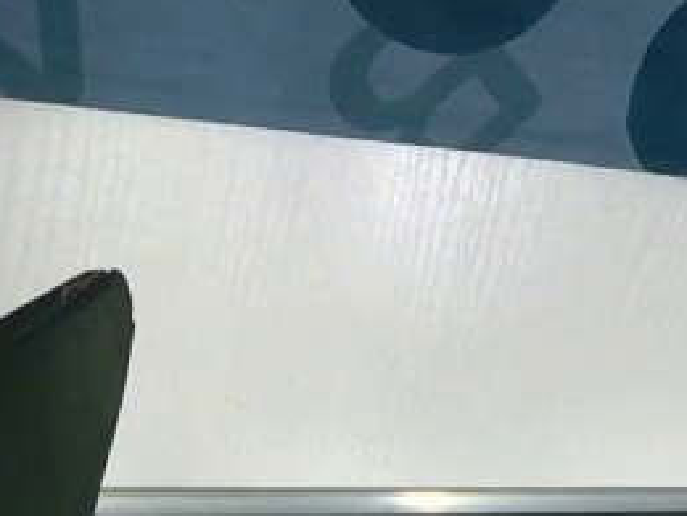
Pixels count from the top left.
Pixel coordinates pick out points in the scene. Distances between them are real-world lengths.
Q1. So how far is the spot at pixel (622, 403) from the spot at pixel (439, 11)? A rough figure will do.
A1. 16 centimeters

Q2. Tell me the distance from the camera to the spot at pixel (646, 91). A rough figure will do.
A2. 30 centimeters

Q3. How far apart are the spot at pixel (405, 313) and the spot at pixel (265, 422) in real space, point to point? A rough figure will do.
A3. 5 centimeters

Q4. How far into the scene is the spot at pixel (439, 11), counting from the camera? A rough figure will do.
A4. 28 centimeters

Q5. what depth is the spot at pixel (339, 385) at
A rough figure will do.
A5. 33 centimeters

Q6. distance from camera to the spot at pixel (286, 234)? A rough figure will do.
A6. 30 centimeters

